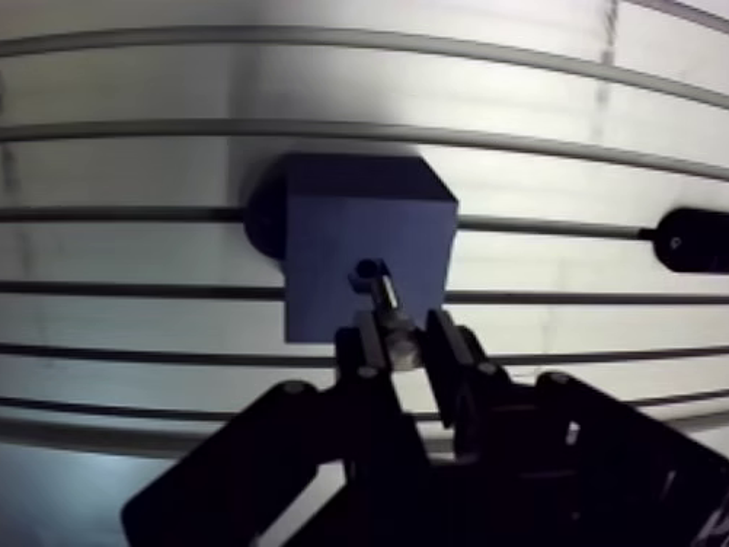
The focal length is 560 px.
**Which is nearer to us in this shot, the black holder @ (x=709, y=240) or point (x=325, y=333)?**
point (x=325, y=333)

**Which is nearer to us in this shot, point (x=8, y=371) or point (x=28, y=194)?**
point (x=28, y=194)

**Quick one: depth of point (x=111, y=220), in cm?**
29.5

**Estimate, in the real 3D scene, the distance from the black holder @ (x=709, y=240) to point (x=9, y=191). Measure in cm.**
44.7

